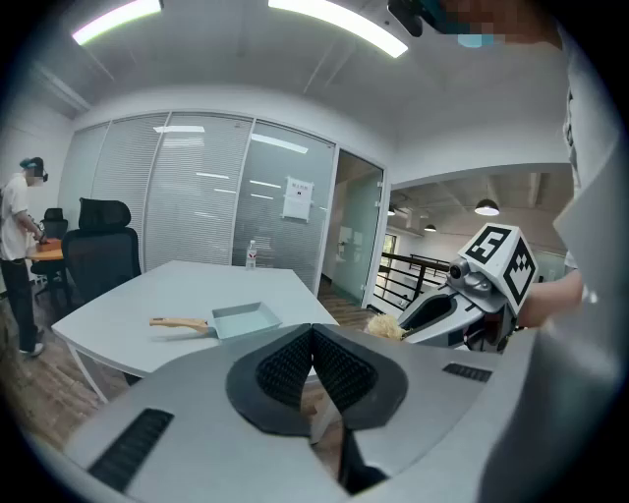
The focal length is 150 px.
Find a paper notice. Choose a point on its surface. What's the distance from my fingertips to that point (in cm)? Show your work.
Where the fingertips would meet: pixel (322, 319), depth ≈ 11.0 cm
Paper notice: pixel (298, 198), depth ≈ 159.5 cm
Ahead = object depth − fingertip depth = 159.5 − 11.0 = 148.5 cm
Right of the fingertips ≈ -16.1 cm
Down from the fingertips ≈ -64.2 cm
Distance = √(ahead² + right² + down²) = √(148.5² + (-16.1)² + (-64.2)²) = 162.6 cm
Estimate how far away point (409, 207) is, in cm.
206.6
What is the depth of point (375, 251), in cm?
205.7
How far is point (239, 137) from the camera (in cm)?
124.6
